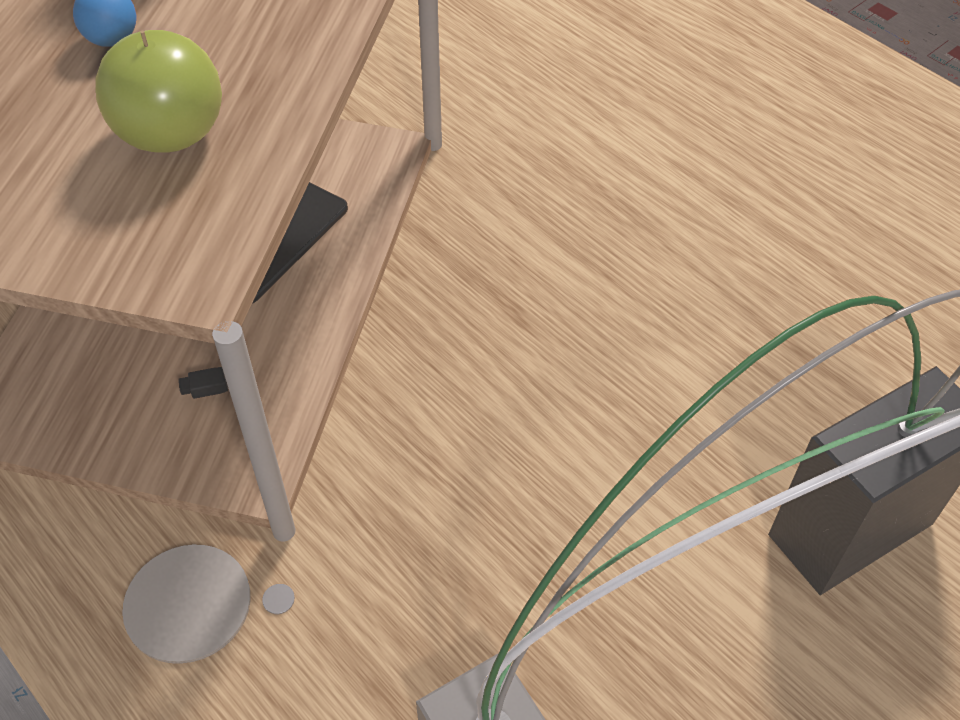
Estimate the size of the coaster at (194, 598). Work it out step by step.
Physical span ≈ 8.9 cm
Opposite edges: (132, 640), (241, 567)
Span in the image = sqrt((241 - 132)^2 + (640 - 567)^2) = 131 px
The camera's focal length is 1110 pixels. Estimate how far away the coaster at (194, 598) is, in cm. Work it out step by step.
Distance from the camera = focal length * physical span / span in the image = 1110 * 8.9 / 131 = 75.4 cm
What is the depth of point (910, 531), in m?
0.816
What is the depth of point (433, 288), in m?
0.983
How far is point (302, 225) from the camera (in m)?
0.999
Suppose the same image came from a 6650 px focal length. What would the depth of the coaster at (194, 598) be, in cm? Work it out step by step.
Distance from the camera = focal length * physical span / span in the image = 6650 * 8.9 / 131 = 451.8 cm
